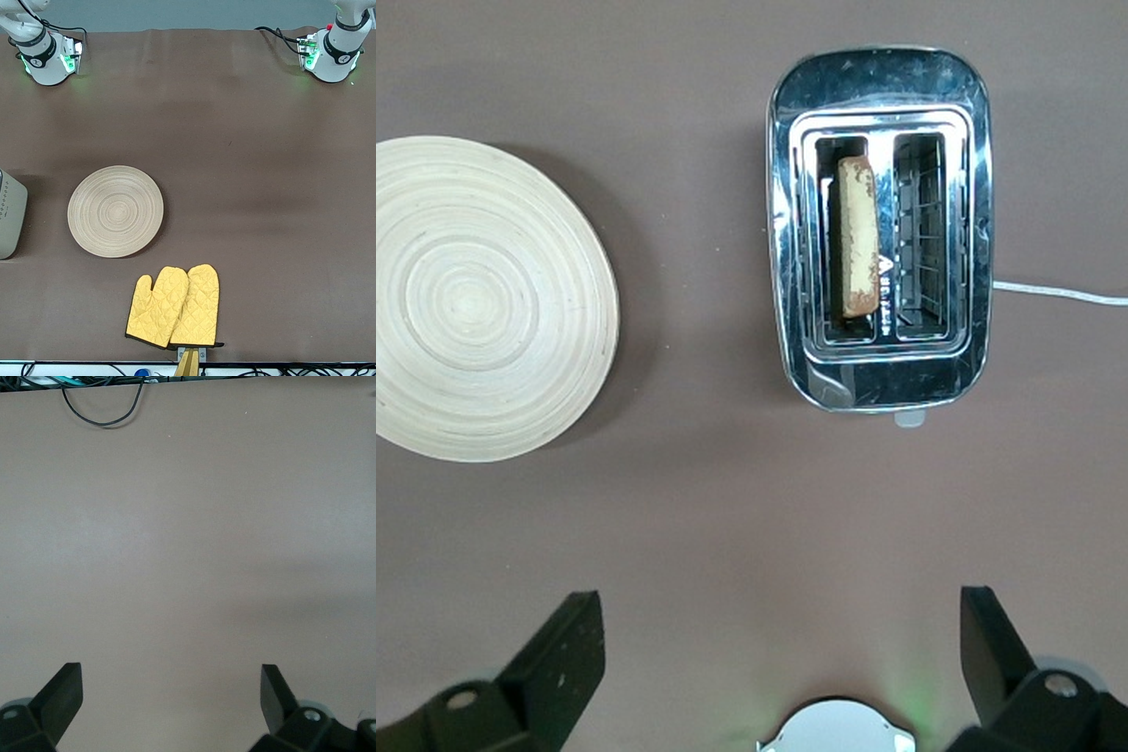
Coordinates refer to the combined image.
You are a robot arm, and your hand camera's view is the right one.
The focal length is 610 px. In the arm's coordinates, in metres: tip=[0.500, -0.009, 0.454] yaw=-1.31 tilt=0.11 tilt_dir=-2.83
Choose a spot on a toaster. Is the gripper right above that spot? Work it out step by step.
Toaster: pixel (883, 226)
Going straight down, the gripper lands at: (801, 375)
Offset right in the picture ~ 0.058 m
Offset up in the picture ~ 0.104 m
Picture right, in the arm's axes = (cos(yaw), sin(yaw)) = (cos(-1.31), sin(-1.31)) = (0.258, -0.966)
Picture up, in the arm's axes = (-sin(yaw), cos(yaw)) = (0.966, 0.258)
Move = offset right * picture right + offset up * picture up = 0.058 * (0.258, -0.966) + 0.104 * (0.966, 0.258) = (0.115, -0.029) m
Target = tip + move = (0.500, -0.009) + (0.115, -0.029) = (0.615, -0.038) m
Length of the move = sqrt(0.115**2 + (-0.029)**2) = 0.119 m
Lined up (within 0.02 m)? 0.119 >= 0.02, so no
